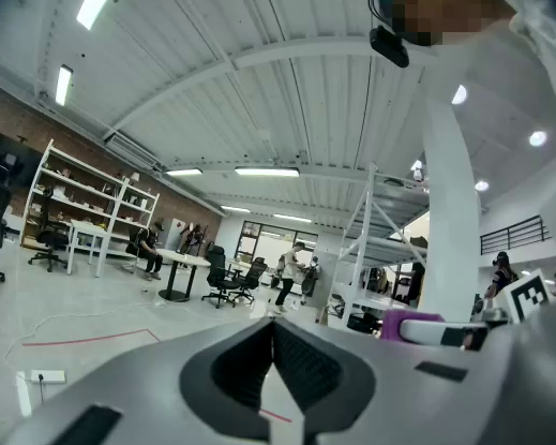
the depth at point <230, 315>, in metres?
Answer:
2.347 m, roughly.
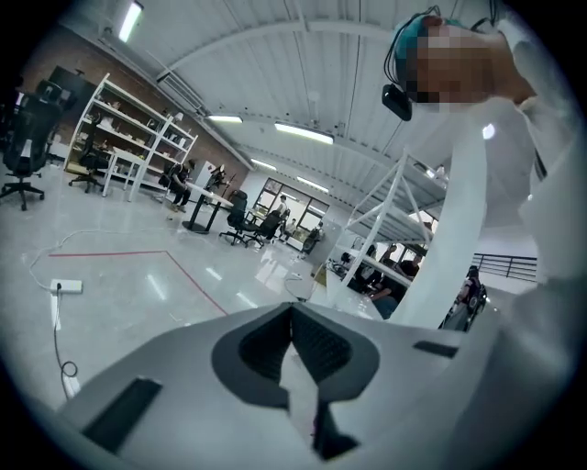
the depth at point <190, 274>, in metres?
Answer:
1.219 m, roughly.
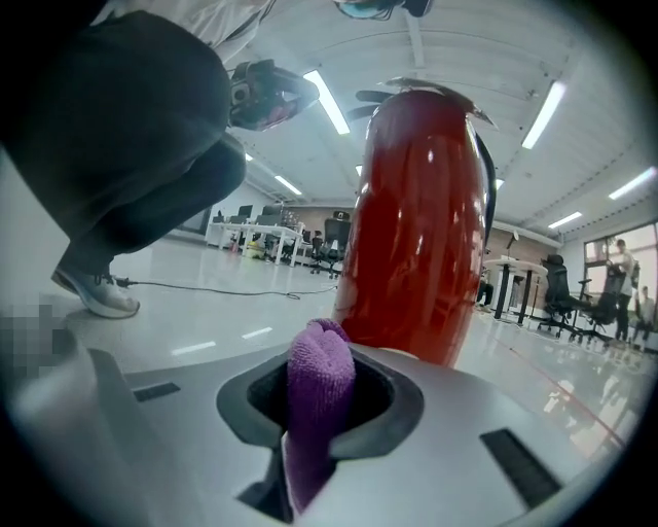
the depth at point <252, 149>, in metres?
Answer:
3.299 m, roughly.
